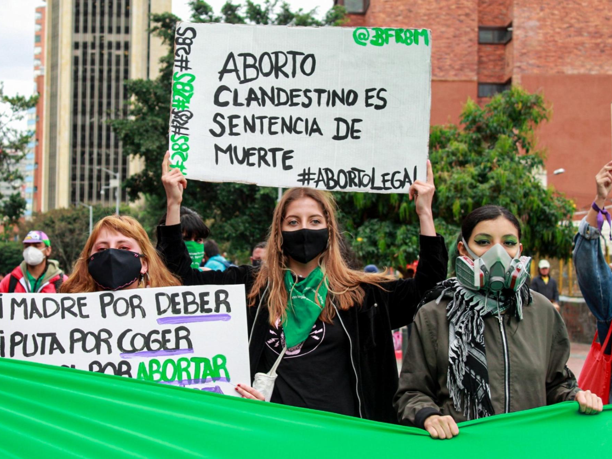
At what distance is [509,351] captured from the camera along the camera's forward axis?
108 inches

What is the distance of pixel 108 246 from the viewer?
10.6 ft

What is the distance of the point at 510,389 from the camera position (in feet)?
8.88

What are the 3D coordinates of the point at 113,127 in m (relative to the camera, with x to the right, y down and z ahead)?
(-7.06, -3.74, 26.48)

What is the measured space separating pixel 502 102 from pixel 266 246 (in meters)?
18.5

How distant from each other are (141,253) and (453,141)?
18013 mm

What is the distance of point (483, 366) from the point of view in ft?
8.91

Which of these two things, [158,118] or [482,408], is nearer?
[482,408]

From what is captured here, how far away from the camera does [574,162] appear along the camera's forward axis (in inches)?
1470

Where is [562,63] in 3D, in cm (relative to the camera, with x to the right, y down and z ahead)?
(1358, -878, 3839)

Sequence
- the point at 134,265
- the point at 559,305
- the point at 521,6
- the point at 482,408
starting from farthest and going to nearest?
the point at 521,6, the point at 559,305, the point at 134,265, the point at 482,408

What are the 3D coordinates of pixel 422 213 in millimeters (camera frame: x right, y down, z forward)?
(525, -73, 3263)

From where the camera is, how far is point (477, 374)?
2.71 m

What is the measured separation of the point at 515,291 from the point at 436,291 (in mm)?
343

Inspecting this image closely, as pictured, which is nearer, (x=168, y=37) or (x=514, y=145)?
(x=514, y=145)

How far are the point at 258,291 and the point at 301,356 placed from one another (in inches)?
15.8

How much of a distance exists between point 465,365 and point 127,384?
1.29m

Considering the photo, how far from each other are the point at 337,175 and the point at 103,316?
1379mm

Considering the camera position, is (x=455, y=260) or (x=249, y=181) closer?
(x=455, y=260)

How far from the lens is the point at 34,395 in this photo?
8.86ft

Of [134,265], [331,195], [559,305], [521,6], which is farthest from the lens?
[521,6]

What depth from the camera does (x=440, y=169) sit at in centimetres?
2007

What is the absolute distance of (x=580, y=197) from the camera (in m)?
36.8
